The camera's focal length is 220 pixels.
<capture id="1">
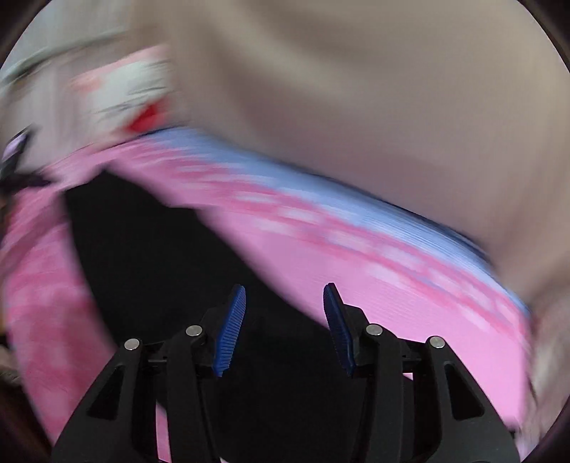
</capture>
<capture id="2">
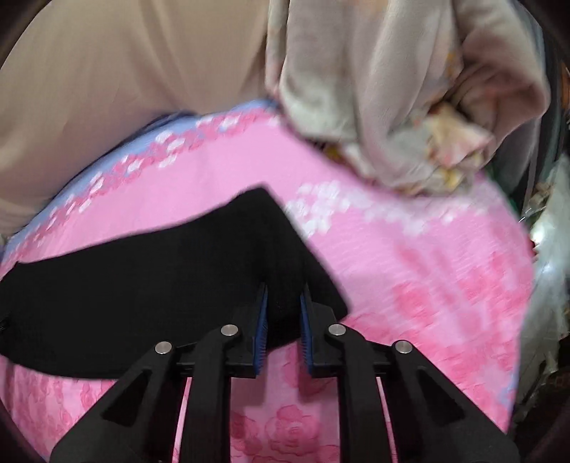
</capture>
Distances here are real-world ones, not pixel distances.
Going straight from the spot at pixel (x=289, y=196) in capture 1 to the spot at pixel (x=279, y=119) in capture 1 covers 160 millimetres.
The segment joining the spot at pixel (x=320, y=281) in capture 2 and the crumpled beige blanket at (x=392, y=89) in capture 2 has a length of 201 millimetres.
